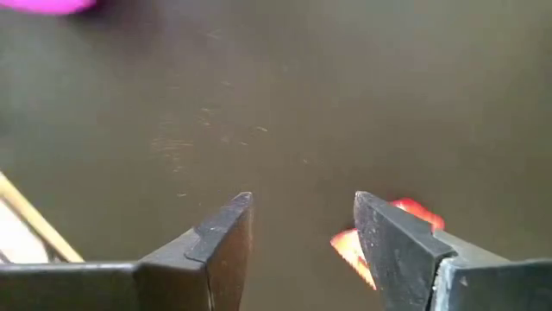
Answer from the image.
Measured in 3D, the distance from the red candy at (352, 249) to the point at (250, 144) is 0.130 metres.
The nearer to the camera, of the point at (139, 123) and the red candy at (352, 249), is the red candy at (352, 249).
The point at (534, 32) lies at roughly 0.191 metres from the camera.
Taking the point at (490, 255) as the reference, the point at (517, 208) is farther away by 0.140 metres.
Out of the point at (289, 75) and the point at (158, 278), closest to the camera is the point at (158, 278).
